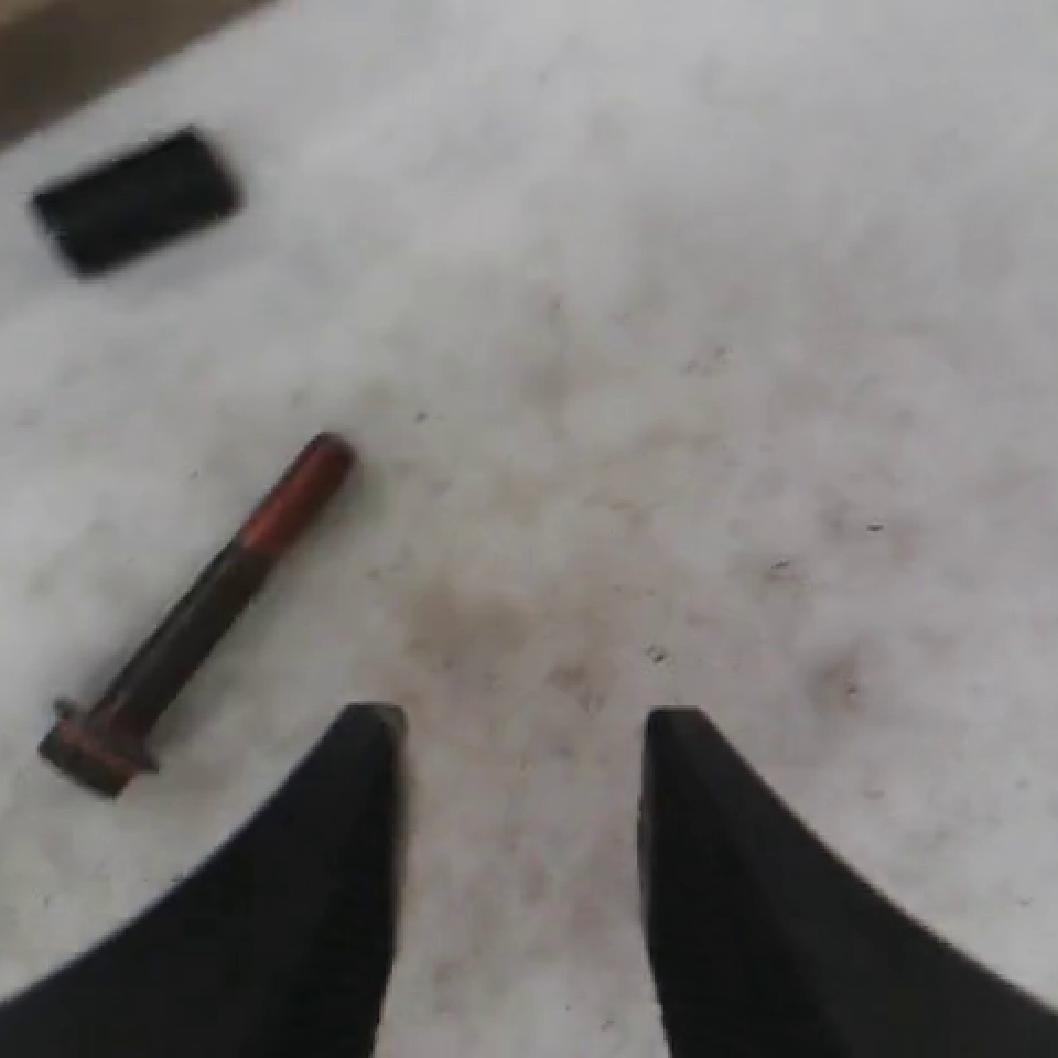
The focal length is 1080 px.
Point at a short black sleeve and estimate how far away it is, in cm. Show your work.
Pixel: (137, 199)
Opposite edges: (51, 241), (225, 161)
Size in pixels = √((225 − 51)² + (241 − 161)²) = 192 px
True size ≈ 3.5 cm
Depth = focal length × true size / size in pixels = 1080 × 3.5 / 192 = 19.7 cm
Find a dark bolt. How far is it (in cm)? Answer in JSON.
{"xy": [203, 620], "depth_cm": 19.3}
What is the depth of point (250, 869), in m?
0.08
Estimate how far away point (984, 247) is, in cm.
26.1
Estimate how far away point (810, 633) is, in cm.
22.7
